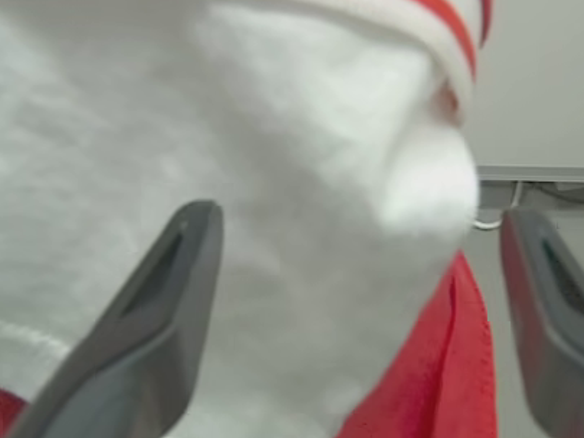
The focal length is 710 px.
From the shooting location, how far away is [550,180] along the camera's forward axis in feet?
2.590

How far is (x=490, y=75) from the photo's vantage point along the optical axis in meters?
0.728

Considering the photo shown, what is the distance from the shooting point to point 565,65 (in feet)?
2.274

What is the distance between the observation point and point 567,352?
0.245 feet

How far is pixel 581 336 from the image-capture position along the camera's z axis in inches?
2.98

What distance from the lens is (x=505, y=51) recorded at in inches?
27.74
